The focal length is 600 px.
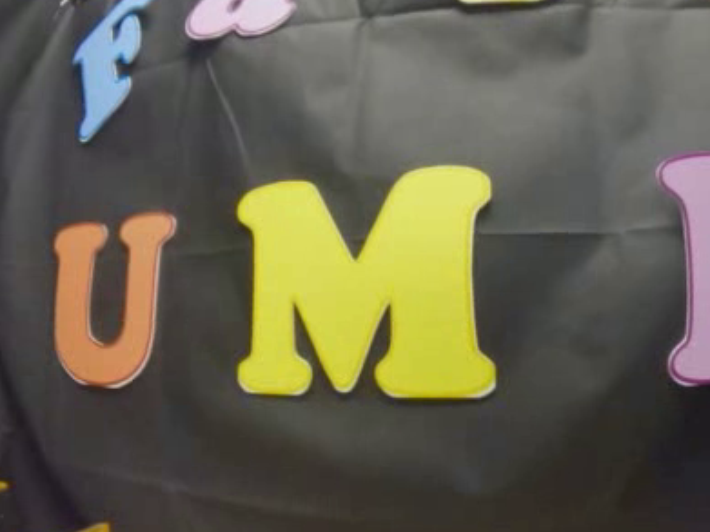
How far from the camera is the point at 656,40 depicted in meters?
0.713

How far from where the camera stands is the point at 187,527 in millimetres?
843

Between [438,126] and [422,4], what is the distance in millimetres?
238

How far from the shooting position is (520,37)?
0.769 m

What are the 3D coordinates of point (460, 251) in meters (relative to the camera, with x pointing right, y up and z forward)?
(0.132, 0.023, 0.750)

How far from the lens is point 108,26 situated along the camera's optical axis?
1.064 meters

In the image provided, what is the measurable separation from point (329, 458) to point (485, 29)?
71.2cm

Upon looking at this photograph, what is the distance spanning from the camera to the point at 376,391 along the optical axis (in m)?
0.761

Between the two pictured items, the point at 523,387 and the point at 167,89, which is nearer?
the point at 523,387

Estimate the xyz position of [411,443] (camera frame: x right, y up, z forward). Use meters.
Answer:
(0.069, -0.257, 0.734)

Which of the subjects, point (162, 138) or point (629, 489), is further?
point (162, 138)

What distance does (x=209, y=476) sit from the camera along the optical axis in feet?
2.736

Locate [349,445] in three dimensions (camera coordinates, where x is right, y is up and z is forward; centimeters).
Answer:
(-1.2, -26.7, 76.1)

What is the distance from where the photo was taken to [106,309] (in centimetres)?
95.0

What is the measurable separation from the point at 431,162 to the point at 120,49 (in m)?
0.703

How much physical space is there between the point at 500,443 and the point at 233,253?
0.481 m

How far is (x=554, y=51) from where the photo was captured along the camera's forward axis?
0.753 meters

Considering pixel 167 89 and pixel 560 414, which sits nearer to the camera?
pixel 560 414

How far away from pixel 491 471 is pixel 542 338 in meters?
0.202

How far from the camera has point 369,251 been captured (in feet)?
2.590

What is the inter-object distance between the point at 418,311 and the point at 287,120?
0.377m
